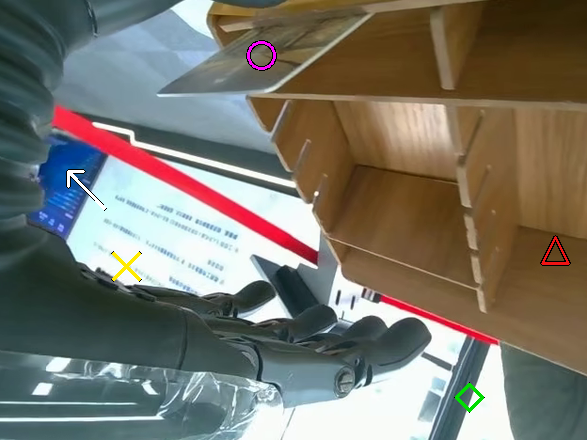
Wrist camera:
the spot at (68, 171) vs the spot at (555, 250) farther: the spot at (68, 171)
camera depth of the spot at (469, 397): 2.75 metres
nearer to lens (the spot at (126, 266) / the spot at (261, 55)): the spot at (261, 55)
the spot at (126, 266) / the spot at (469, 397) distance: 3.22 metres
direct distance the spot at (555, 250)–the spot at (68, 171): 5.85 metres
